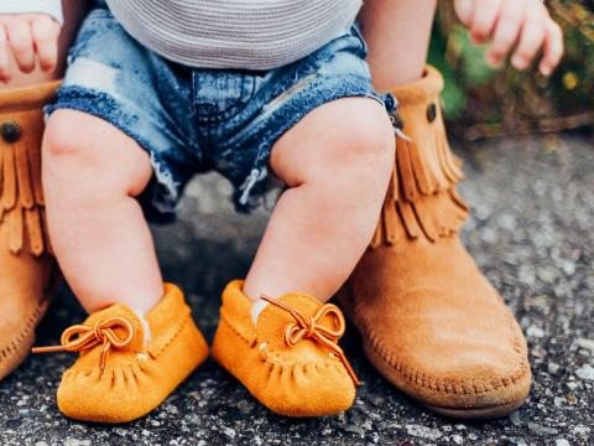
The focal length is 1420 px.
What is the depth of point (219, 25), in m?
0.778
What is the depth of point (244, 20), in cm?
77.7
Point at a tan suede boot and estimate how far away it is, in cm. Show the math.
Location: (433, 283)
Endpoints: (396, 89), (460, 416)
Apparent size = sqrt((460 - 396)**2 + (416 - 89)**2) = 333 px
Physical size ~ 19.5 cm
Depth = focal length * physical size / apparent size = 1420 * 19.5 / 333 = 83.2 cm
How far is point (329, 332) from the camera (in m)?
0.758
